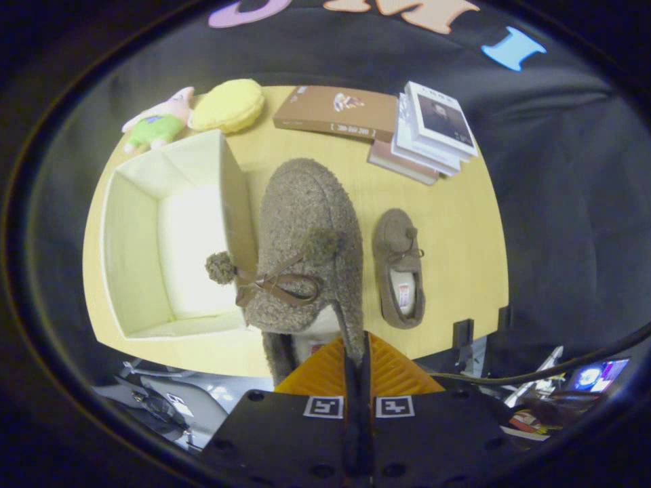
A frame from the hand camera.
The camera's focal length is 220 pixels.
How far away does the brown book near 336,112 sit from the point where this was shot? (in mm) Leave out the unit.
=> 401
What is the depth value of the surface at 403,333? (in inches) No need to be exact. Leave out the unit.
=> 15
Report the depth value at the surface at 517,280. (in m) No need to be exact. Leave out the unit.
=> 0.76
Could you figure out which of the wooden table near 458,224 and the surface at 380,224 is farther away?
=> wooden table near 458,224
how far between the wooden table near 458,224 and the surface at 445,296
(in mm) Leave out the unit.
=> 198
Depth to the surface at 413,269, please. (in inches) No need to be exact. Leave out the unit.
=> 13
